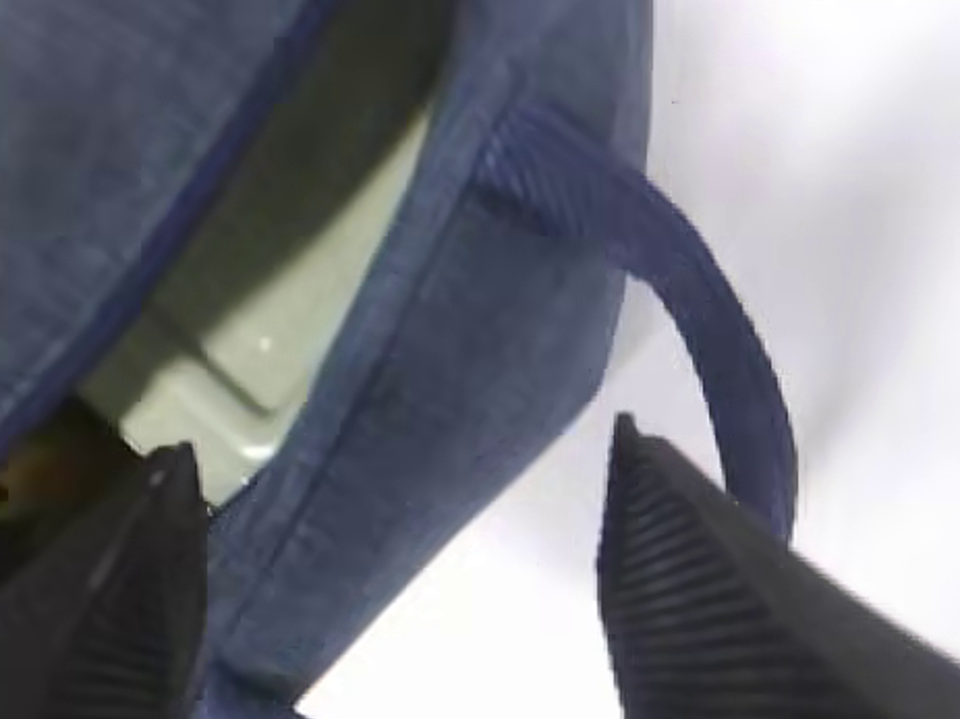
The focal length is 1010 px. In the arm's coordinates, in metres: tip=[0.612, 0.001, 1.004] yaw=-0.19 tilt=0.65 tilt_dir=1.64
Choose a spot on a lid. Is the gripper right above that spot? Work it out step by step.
Lid: at (293, 305)
Where the gripper would land: (515, 506)
Error right in the picture ≈ -0.042 m
Error up in the picture ≈ 0.045 m
Picture right, in the arm's axes = (cos(yaw), sin(yaw)) = (cos(-0.19), sin(-0.19)) = (0.982, -0.189)
Picture up, in the arm's axes = (-sin(yaw), cos(yaw)) = (0.189, 0.982)
Move = error right * picture right + error up * picture up = -0.042 * (0.982, -0.189) + 0.045 * (0.189, 0.982) = (-0.033, 0.052) m
Goal = tip + move = (0.612, 0.001) + (-0.033, 0.052) = (0.579, 0.053) m
Distance to move = sqrt((-0.033)^2 + 0.052^2) = 0.062 m
Lined up (within 0.02 m)? 0.062 >= 0.02, so no
